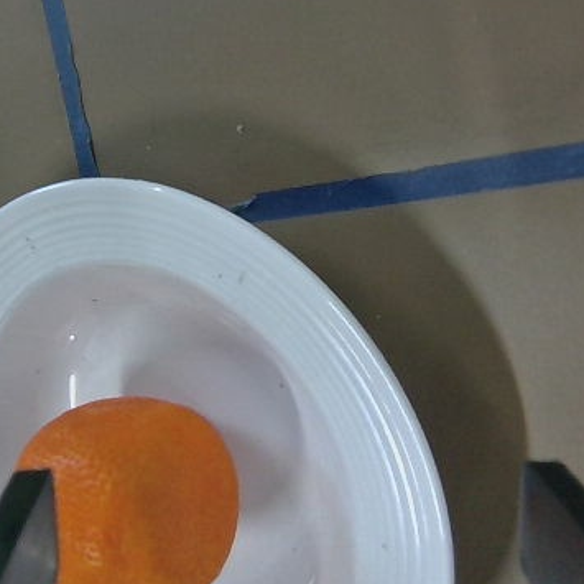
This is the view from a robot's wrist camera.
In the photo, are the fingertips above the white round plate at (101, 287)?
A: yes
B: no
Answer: B
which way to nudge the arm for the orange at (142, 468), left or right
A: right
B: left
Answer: B
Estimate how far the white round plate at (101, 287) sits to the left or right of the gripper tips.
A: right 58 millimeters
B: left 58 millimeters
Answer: B
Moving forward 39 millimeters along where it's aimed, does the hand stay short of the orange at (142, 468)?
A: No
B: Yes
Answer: B
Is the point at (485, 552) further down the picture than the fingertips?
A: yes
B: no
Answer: A
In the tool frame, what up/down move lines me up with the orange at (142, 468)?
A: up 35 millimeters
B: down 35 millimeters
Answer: B
